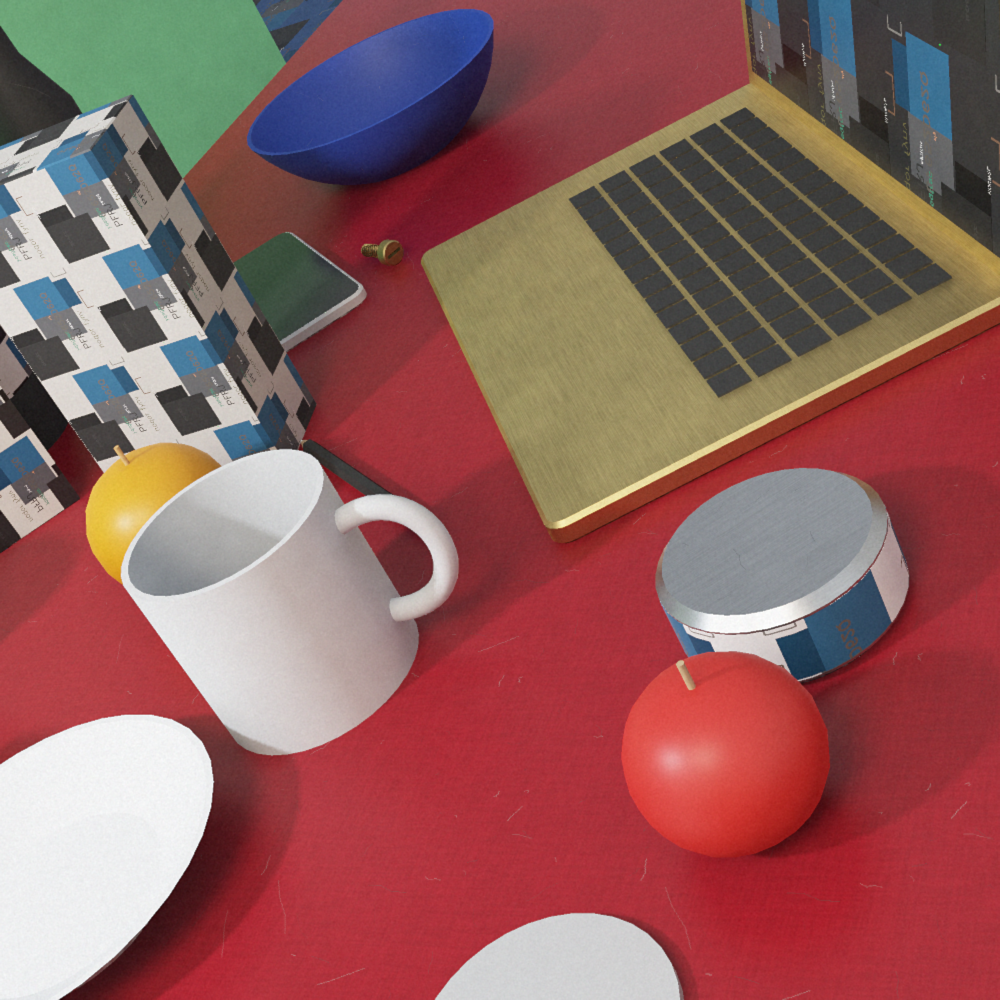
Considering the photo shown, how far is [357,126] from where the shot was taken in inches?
46.87

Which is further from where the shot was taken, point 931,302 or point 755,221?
point 755,221

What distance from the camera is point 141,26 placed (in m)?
1.76

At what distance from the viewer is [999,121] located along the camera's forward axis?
0.65m

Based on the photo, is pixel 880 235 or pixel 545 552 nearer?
pixel 545 552

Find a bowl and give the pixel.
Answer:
(377, 94)

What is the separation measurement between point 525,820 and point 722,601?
102 mm

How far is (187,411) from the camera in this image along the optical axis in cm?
83.6

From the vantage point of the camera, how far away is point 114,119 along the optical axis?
777 mm

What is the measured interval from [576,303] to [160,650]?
0.27 meters

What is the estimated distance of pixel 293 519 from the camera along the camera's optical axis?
27.60 inches

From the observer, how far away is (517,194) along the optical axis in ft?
3.29

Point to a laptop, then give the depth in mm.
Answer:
(742,257), 797 mm

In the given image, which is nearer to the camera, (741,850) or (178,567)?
(741,850)

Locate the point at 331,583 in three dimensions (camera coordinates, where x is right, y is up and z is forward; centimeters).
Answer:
(-6.4, -3.2, 63.7)

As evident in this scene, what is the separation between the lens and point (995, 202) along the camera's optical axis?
0.68 m

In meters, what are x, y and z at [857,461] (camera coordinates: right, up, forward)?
(0.141, 0.015, 0.655)

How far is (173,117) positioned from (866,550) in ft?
4.54

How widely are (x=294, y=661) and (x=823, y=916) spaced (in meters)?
0.24
